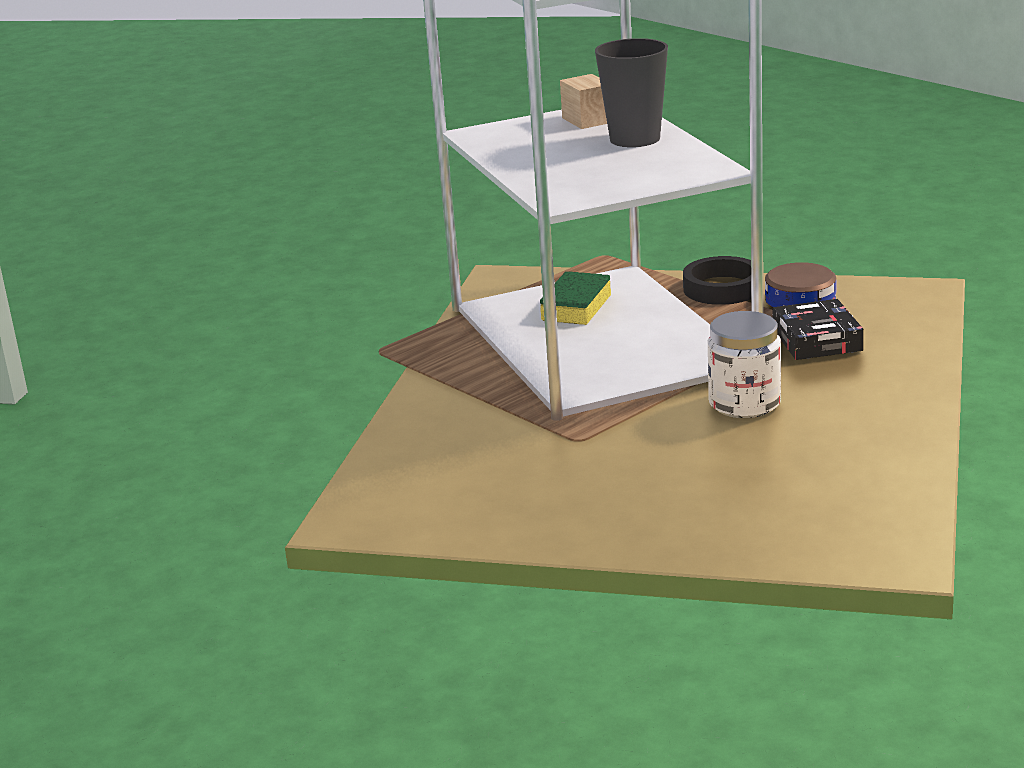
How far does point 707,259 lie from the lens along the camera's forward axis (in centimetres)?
216.0

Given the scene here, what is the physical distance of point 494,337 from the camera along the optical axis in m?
2.033

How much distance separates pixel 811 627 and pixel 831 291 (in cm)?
96.1

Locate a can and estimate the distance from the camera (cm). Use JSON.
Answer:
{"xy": [799, 284], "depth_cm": 204.2}

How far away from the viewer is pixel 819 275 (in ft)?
6.766

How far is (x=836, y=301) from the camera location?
6.584 ft

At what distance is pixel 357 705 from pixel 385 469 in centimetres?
106.1

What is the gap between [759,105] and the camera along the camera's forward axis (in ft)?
5.853

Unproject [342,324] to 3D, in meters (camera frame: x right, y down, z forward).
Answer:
(-0.405, -0.142, 4.106)

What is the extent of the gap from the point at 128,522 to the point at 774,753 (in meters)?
1.394

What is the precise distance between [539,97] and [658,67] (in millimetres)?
251

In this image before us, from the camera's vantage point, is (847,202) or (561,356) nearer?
(561,356)

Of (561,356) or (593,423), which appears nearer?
(593,423)

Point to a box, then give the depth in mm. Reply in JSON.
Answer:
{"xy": [818, 329], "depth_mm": 1941}

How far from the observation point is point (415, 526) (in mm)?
1676

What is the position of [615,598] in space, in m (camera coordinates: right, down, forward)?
(0.179, 0.371, 2.971)

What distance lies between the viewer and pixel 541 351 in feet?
6.526

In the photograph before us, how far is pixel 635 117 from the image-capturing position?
75.31 inches

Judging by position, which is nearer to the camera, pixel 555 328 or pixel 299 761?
pixel 555 328
